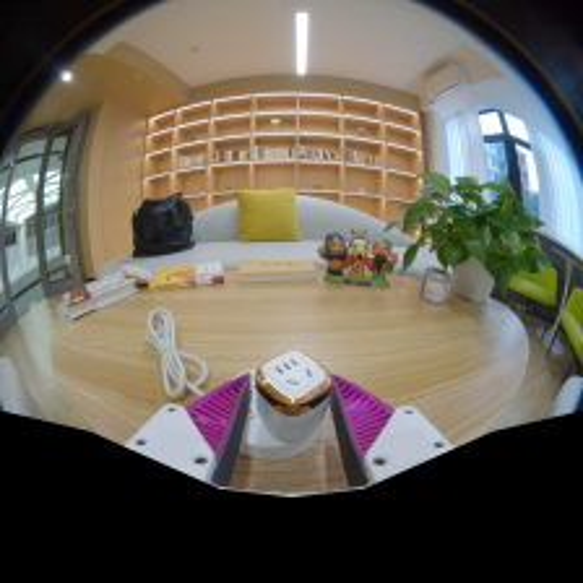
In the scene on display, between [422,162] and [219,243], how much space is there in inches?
114.60

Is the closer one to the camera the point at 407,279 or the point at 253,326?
the point at 253,326

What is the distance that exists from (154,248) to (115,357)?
3.140 feet

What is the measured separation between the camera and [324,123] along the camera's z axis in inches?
93.66

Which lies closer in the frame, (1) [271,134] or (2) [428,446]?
(2) [428,446]

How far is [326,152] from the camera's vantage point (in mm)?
2508

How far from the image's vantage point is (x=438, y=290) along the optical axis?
451 mm

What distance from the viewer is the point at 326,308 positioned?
440 mm

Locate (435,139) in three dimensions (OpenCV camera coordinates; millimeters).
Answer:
(1990, -2091, 2090)

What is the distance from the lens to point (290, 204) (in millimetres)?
1414

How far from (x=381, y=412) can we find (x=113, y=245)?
9.347ft

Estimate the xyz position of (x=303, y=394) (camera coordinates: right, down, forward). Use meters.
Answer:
(0.007, 0.063, 0.129)

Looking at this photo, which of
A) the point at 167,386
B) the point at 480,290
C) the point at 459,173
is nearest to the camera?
the point at 167,386

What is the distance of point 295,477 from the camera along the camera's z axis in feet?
0.453

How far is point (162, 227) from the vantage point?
3.326ft

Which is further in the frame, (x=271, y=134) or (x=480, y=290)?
(x=271, y=134)

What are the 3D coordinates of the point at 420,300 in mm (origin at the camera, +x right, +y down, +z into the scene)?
(302, 23, 476)

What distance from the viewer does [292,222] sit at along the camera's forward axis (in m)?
1.424

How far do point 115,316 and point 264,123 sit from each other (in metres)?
2.981

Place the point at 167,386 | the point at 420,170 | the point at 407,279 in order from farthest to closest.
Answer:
the point at 420,170, the point at 407,279, the point at 167,386

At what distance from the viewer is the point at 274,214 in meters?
1.385

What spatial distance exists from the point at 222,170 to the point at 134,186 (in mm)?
1232

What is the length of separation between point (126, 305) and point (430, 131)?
12.107ft
